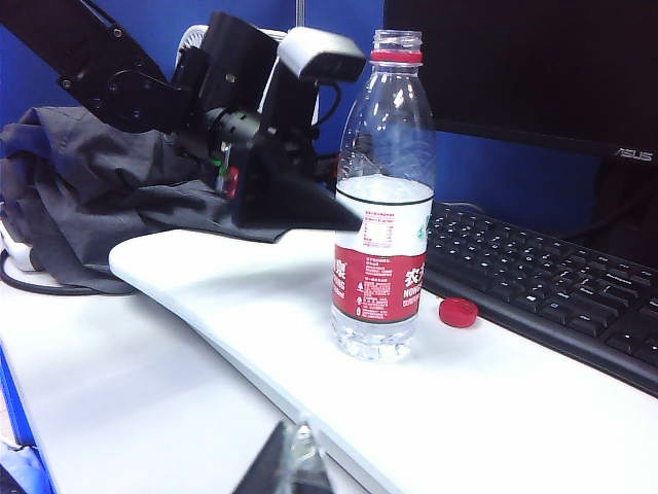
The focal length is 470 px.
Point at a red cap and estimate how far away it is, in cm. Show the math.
Position in the image: (458, 313)
Endpoints: (439, 310), (476, 315)
Size in the image = √((476 − 439)² + (315 − 310)²) = 37 px
True size ≈ 3.1 cm
Depth = focal length × true size / size in the image = 470 × 3.1 / 37 = 39.4 cm
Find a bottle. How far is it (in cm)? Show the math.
Position in the image: (387, 164)
Endpoints: (368, 359), (399, 31)
Size in the image = √((399 − 368)² + (359 − 31)²) = 329 px
True size ≈ 22.3 cm
Depth = focal length × true size / size in the image = 470 × 22.3 / 329 = 31.9 cm
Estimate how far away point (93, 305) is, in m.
0.510
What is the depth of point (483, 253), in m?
0.481
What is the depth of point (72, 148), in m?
0.538
